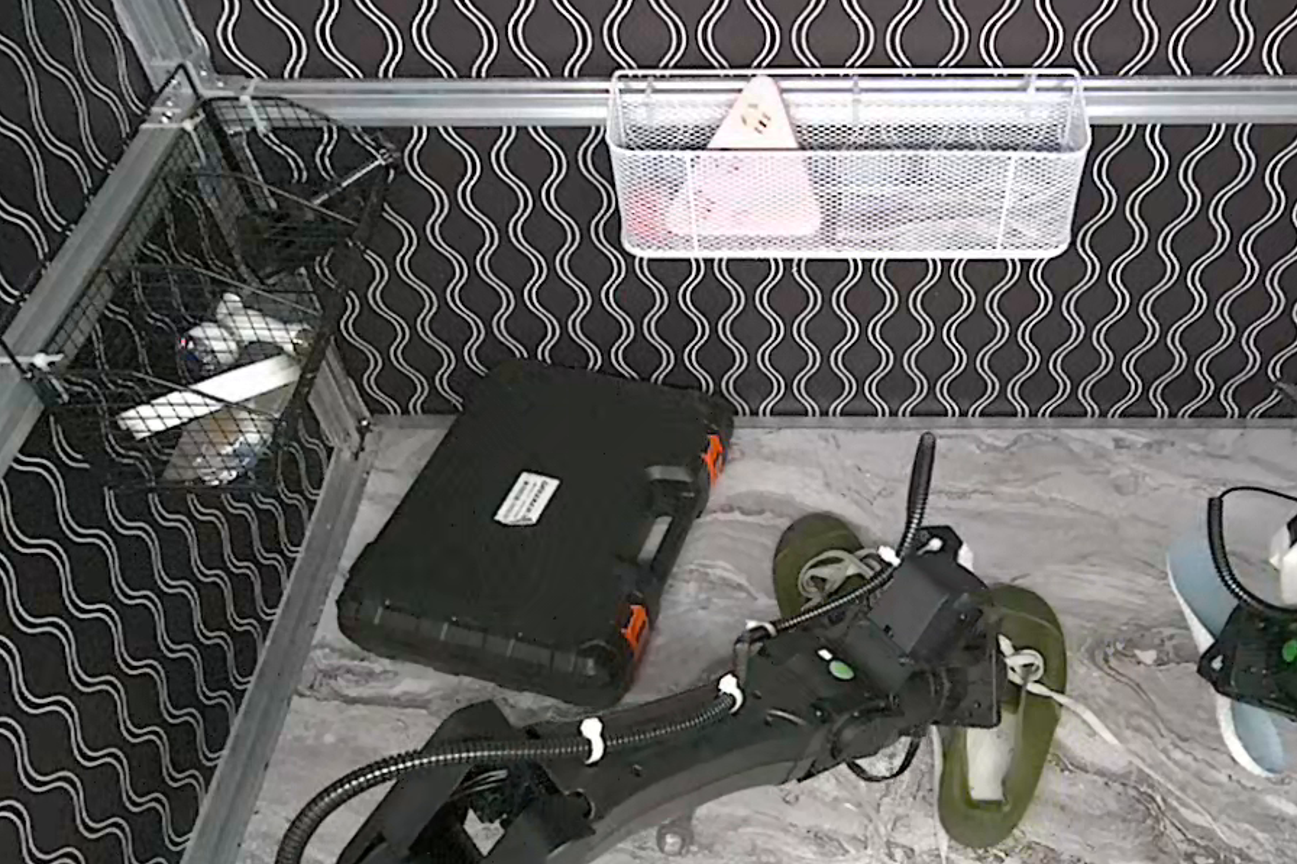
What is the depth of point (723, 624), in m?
1.061
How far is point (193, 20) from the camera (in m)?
0.915
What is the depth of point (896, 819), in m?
0.935
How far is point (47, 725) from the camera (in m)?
0.778
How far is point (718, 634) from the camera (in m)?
1.058
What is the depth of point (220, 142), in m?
0.951
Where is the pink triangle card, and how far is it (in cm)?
(750, 177), 91.3 cm
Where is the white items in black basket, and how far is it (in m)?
(239, 371), 0.762 m
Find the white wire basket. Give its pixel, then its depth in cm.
(922, 183), 96.6 cm
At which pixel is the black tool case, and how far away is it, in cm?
(524, 520), 104.8 cm
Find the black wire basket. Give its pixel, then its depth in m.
(188, 327), 0.858 m
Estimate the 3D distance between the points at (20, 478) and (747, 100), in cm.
61.2
